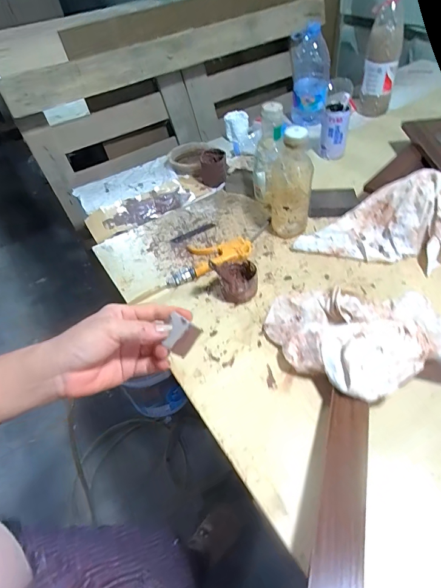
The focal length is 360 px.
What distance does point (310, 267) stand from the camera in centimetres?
65.4

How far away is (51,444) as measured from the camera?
4.742ft

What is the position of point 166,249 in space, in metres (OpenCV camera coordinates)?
(-0.109, -0.090, 0.724)

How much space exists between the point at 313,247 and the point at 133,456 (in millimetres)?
1099

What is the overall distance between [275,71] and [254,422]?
1271 millimetres

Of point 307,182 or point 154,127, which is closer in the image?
point 307,182

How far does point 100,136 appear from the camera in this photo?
120.3cm

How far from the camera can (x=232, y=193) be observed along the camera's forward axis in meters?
0.836

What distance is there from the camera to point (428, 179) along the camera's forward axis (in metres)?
0.628

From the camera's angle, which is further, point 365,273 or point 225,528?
point 225,528

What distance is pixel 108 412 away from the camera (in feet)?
4.837

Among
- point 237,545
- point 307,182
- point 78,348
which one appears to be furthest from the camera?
point 237,545

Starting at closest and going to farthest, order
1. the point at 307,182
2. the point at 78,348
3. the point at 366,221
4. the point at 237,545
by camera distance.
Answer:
the point at 78,348
the point at 307,182
the point at 366,221
the point at 237,545

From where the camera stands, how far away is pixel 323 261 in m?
0.661

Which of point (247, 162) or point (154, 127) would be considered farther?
point (154, 127)

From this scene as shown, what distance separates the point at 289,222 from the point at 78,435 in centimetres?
124.0

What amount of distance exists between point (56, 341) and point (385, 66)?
109.0cm

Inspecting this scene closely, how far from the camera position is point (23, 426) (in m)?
1.467

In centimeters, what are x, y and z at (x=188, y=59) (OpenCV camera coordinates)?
(-10.0, -73.2, 109.6)

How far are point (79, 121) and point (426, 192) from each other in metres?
1.022

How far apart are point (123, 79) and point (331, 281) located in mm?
856

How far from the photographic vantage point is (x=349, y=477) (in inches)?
14.80

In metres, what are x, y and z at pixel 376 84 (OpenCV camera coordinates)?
(0.446, -0.599, 0.991)
